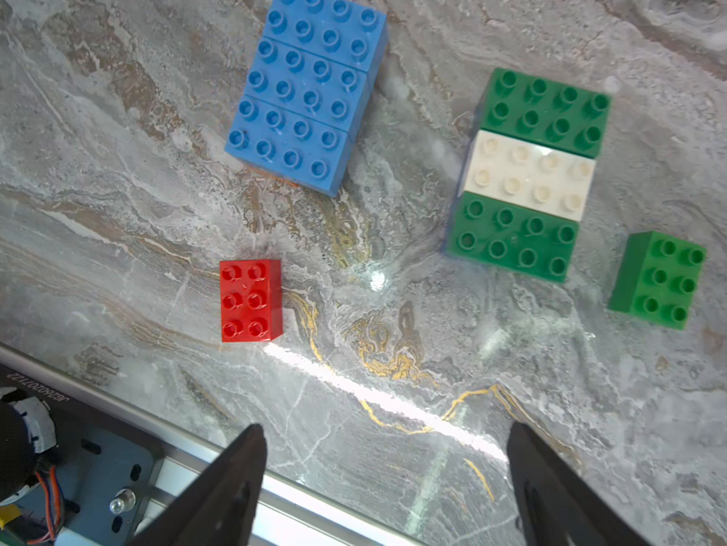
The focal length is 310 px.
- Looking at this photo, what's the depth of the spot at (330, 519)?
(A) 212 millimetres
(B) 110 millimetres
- (A) 212 millimetres
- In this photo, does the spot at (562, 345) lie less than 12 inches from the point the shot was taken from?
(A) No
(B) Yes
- (B) Yes
